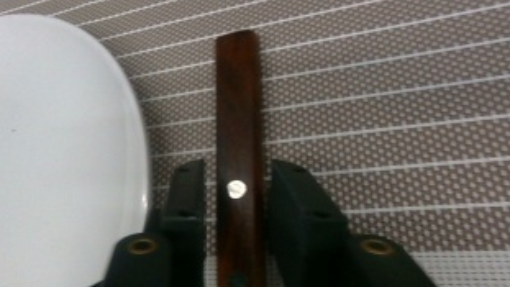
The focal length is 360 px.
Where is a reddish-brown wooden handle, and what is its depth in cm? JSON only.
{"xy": [238, 68], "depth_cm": 11.1}
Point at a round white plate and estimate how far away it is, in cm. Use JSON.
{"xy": [4, 171], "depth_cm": 15.3}
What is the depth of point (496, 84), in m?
0.105
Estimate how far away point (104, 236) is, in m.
0.122
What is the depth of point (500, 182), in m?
0.096
